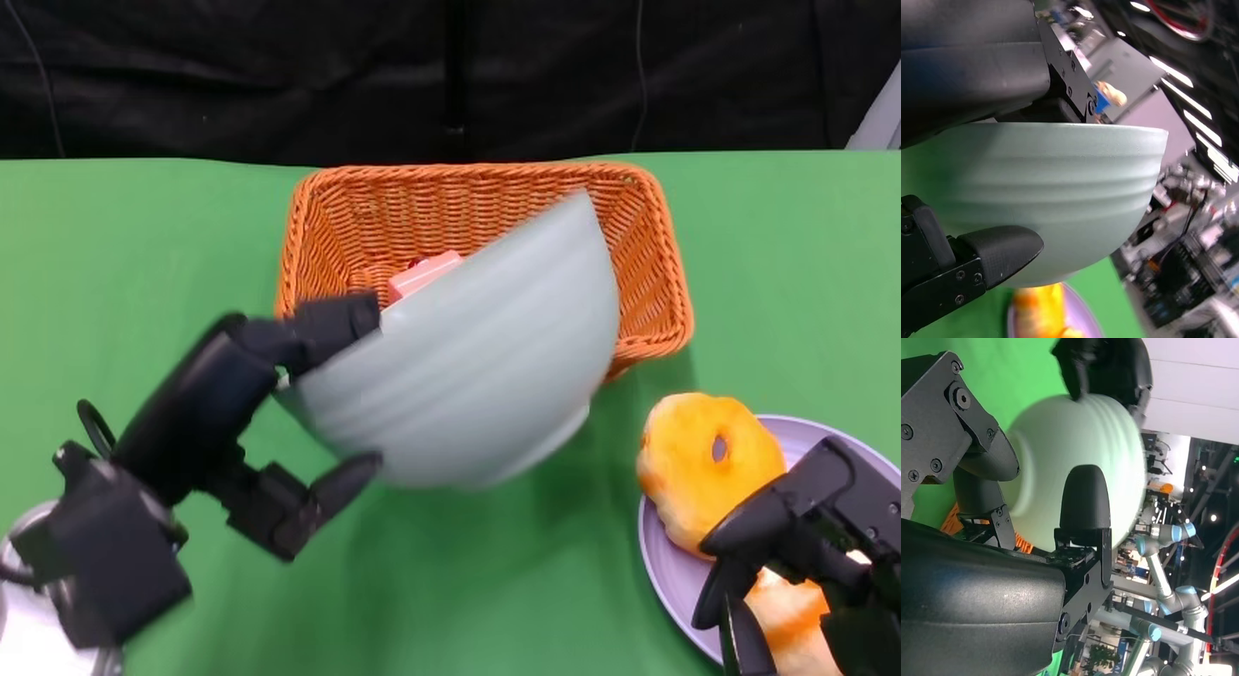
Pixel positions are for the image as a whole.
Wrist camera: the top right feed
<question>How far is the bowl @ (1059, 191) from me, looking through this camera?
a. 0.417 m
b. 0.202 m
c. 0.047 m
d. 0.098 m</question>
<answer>d. 0.098 m</answer>
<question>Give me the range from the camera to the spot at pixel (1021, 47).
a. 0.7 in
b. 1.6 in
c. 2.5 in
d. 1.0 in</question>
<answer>c. 2.5 in</answer>
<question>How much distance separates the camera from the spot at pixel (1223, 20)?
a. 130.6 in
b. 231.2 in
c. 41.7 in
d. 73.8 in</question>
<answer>a. 130.6 in</answer>
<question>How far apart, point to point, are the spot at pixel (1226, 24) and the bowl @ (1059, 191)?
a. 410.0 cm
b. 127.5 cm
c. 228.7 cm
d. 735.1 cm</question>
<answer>a. 410.0 cm</answer>
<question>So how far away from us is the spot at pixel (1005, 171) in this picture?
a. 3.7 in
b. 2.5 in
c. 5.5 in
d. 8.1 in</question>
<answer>a. 3.7 in</answer>
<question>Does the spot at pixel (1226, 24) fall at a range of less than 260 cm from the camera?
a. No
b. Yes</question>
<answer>a. No</answer>
